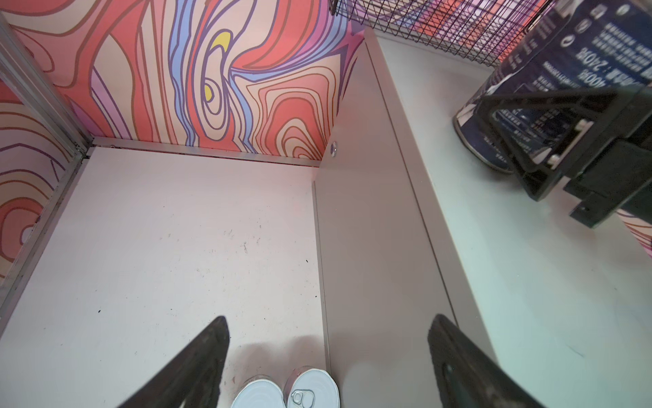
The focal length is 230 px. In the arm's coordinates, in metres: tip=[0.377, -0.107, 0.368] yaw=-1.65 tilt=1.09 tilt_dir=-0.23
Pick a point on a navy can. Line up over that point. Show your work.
Navy can: at (587, 46)
Spot straight below the gripper: (266, 359)
Gap right in the picture ≈ 0.134 m
Gap up in the picture ≈ 0.131 m
Picture right, in the arm's axes = (cos(yaw), sin(yaw)) = (cos(-1.65), sin(-1.65)) = (-0.079, -0.997)
Picture up, in the arm's axes = (-sin(yaw), cos(yaw)) = (0.997, -0.079)
Move = gap right · picture right + gap up · picture up = 0.134 · (-0.079, -0.997) + 0.131 · (0.997, -0.079) = (0.120, -0.144) m
New position = tip + move = (0.377, -0.107) + (0.120, -0.144) = (0.497, -0.251) m
Length of the move = √(0.120² + (-0.144)²) = 0.187 m
Lined up before the move (within 0.02 m)? 0.187 ≥ 0.02, so no
